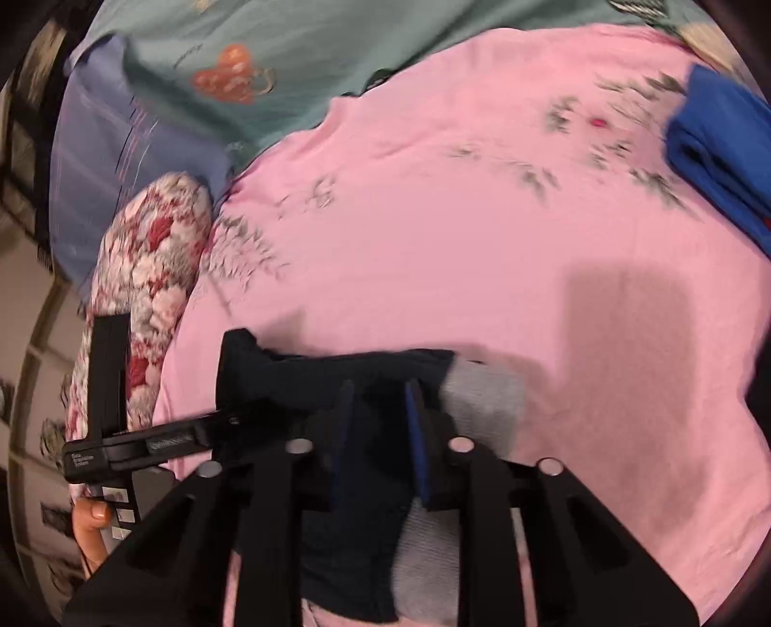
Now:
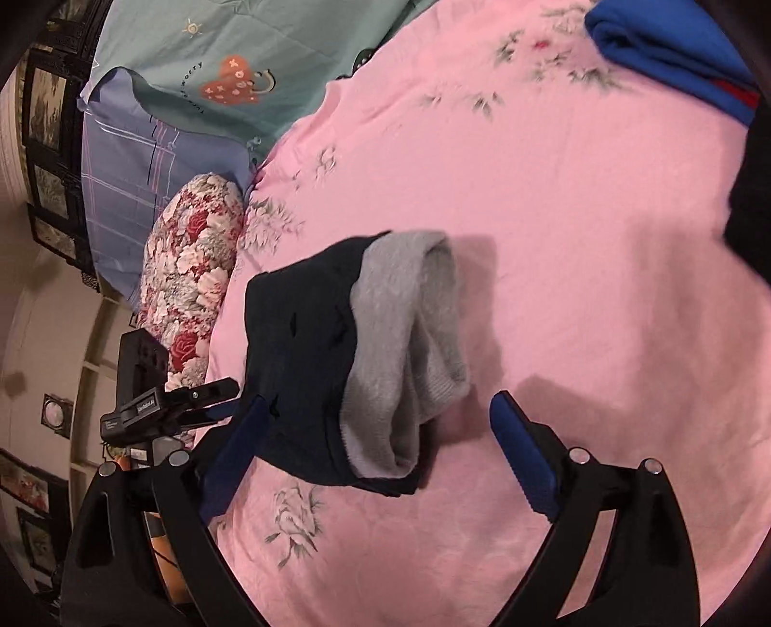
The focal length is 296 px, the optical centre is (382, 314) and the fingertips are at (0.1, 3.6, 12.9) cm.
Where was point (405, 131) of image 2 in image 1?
[430, 184]
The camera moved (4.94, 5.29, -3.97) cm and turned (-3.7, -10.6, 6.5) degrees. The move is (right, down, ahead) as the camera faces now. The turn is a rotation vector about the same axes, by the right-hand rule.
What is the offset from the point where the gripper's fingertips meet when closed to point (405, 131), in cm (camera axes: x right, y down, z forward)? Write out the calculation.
Same point in image 1: (430, 184)
Lens distortion: large, but it has little effect on this depth
Corrected for the turn = (430, 184) rotated by (3.7, 10.6, -6.5) degrees = (473, 146)
Disparity in x = 473 - 405 = 68 px
Pixels from centre = 473 - 382 = 91 px
Depth = (focal length * move right - pixels from centre * move ahead) / disparity = (296 * 4.94 - 91 * (-3.97)) / 68 = (1462.24 - (-361.27)) / 68 = 1823.51 / 68 = 26.8 cm
Right of the camera: about 2.4 cm
Down from the camera: about -19.1 cm
From the fingertips = (right, down, depth) - fingertips = (2.4, -19.1, 26.8) - (0.1, 3.6, 12.9) = (2.3, -22.7, 13.9) cm
Would closing now pinch that exact spot? no
